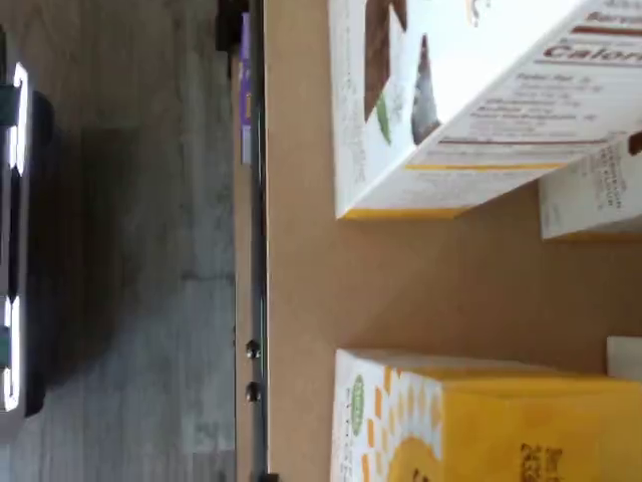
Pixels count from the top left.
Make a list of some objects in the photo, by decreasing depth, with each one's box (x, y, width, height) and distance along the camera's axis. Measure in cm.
- purple box: [239, 13, 13, 151], 72.6 cm
- white cardboard box: [540, 133, 102, 107], 22.8 cm
- yellow cardboard box: [331, 350, 311, 132], 14.8 cm
- white cardboard box: [329, 0, 313, 218], 13.0 cm

